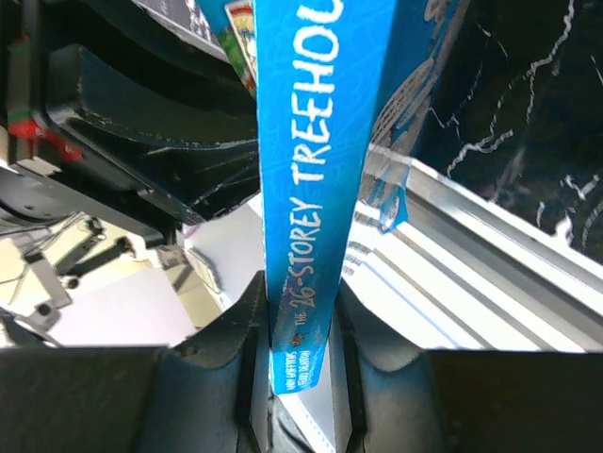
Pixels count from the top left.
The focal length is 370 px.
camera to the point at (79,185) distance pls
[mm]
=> The depth is 125 millimeters.
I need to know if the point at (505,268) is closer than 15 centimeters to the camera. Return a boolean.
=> false
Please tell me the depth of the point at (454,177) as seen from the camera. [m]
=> 0.197 meters or so.
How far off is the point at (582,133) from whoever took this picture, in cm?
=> Around 14.0 centimeters.
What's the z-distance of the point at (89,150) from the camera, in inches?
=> Close to 4.3 inches.
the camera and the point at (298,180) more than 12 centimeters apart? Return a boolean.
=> false
